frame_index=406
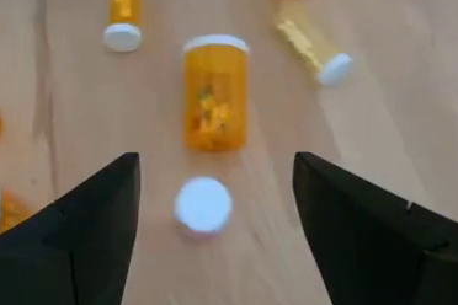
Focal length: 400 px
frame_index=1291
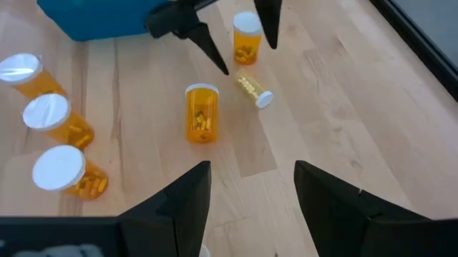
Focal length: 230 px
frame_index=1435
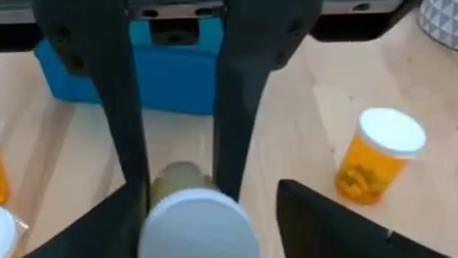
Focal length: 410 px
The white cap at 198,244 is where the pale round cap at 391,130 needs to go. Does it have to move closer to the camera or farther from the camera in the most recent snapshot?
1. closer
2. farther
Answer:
1
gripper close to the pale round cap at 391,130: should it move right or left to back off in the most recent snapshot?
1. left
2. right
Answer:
1
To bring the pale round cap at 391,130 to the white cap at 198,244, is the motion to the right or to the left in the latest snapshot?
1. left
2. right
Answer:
1
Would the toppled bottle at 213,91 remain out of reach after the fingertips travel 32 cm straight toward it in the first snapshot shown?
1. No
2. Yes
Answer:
1
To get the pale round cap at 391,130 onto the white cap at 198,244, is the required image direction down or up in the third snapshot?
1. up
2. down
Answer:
2
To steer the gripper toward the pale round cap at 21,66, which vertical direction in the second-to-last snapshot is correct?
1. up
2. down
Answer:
1
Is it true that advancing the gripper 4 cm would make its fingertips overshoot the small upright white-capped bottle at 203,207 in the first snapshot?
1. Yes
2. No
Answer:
2
